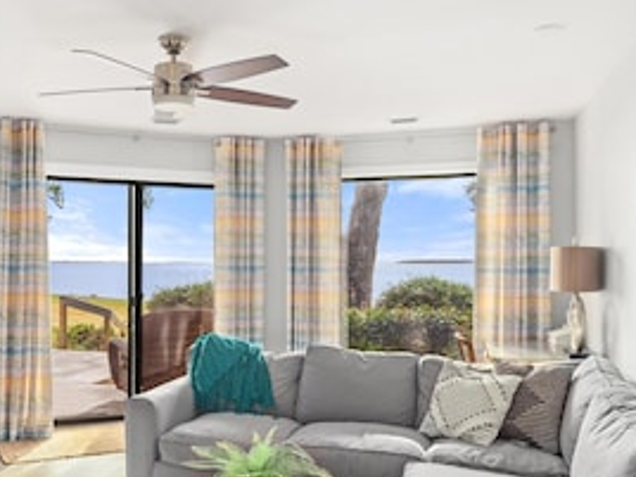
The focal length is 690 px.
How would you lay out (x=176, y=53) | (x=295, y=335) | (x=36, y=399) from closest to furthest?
(x=176, y=53)
(x=36, y=399)
(x=295, y=335)

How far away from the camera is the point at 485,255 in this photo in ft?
20.2

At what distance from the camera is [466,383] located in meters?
4.03

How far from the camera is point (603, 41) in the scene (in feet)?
13.3

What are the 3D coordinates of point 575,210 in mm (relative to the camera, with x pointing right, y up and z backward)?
(1984, 214, -6028)

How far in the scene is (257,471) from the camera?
8.64 feet

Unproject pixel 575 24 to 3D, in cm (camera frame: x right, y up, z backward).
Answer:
(122, 104, -374)

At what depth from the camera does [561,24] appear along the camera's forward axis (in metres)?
3.73

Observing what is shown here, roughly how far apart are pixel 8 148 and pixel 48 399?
211 centimetres

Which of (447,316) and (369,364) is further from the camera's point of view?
(447,316)

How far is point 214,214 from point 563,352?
302 centimetres

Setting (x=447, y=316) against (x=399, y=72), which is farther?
(x=447, y=316)

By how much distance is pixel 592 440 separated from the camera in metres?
2.98

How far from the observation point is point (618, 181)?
4.54 meters

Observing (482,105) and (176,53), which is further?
(482,105)

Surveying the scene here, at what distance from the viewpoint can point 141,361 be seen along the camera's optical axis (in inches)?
241

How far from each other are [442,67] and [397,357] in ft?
5.85

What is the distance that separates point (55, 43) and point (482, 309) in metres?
4.11

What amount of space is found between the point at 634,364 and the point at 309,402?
179 cm

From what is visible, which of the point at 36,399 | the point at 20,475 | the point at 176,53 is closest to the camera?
the point at 176,53

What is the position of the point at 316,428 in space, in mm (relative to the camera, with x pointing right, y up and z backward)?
(-32, -1104, -4047)

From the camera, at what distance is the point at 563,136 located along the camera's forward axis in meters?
6.14

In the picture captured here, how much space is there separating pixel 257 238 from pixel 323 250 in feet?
2.00
